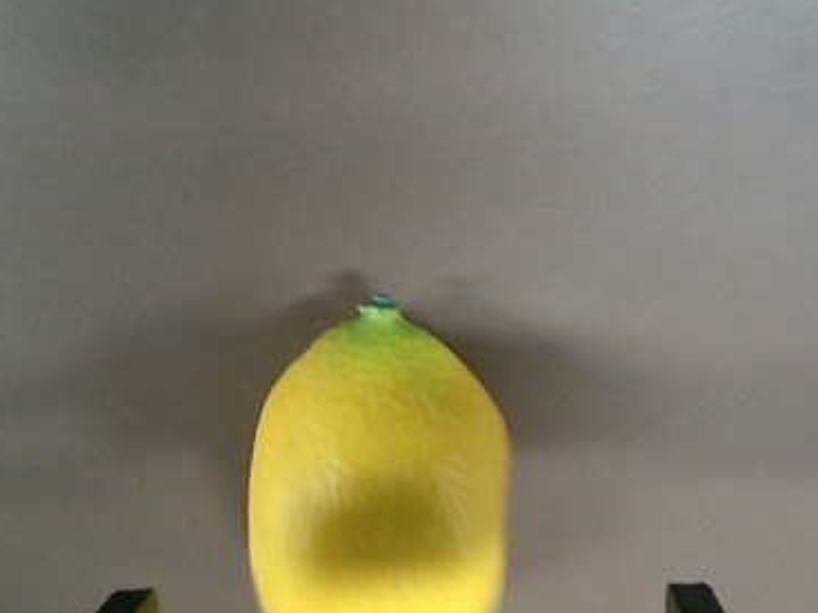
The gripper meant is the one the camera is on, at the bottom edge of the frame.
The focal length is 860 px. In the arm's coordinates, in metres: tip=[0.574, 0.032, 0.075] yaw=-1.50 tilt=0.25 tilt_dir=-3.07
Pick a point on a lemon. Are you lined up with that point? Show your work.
Lemon: at (381, 494)
Where the gripper would land: (418, 552)
Error right in the picture ≈ -0.007 m
Error up in the picture ≈ 0.013 m
Picture right, in the arm's axes = (cos(yaw), sin(yaw)) = (cos(-1.50), sin(-1.50)) = (0.071, -0.997)
Picture up, in the arm's axes = (-sin(yaw), cos(yaw)) = (0.997, 0.071)
Move = error right * picture right + error up * picture up = -0.007 * (0.071, -0.997) + 0.013 * (0.997, 0.071) = (0.012, 0.008) m
Goal = tip + move = (0.574, 0.032) + (0.012, 0.008) = (0.586, 0.040) m
Distance to move = sqrt(0.012^2 + 0.008^2) = 0.014 m
Lined up (within 0.02 m)? 0.014 < 0.02, so yes
